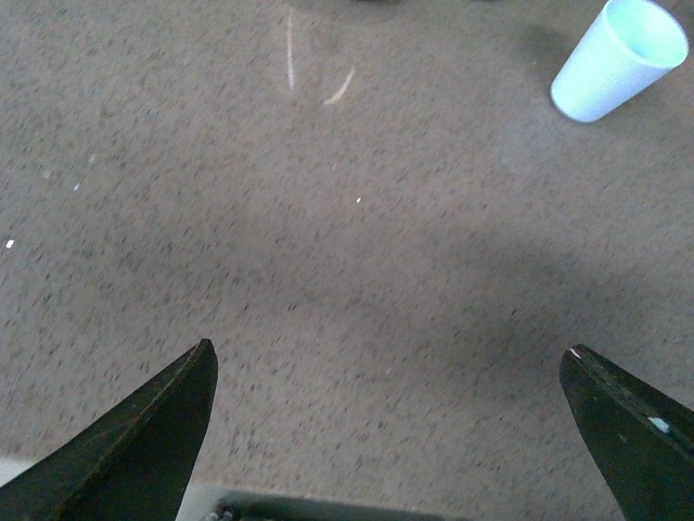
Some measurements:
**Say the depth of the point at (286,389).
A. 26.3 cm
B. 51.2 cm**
A.

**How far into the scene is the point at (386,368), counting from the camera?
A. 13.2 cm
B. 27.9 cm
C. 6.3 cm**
B.

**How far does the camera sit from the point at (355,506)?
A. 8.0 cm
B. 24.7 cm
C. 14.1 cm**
B.

